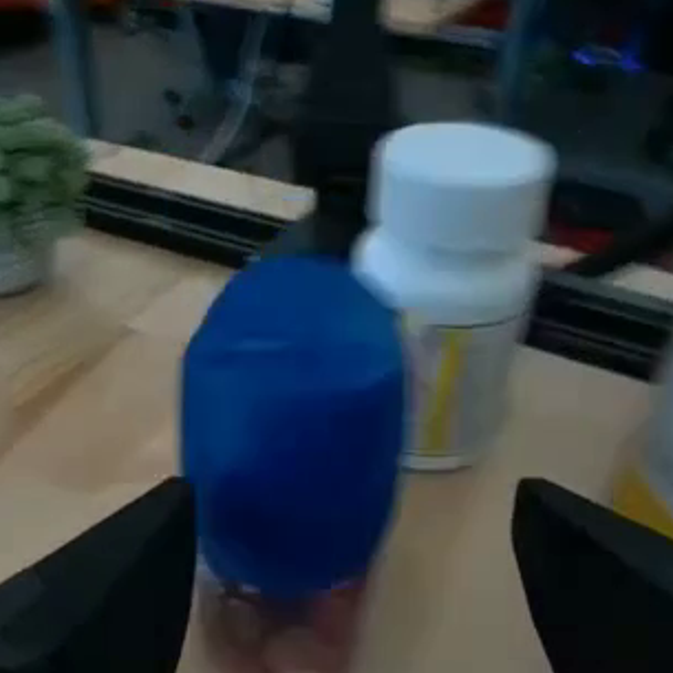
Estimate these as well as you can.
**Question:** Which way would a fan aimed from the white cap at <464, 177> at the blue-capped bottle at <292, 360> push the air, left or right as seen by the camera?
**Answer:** left

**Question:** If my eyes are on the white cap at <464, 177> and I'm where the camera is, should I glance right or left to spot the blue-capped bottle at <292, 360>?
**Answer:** left

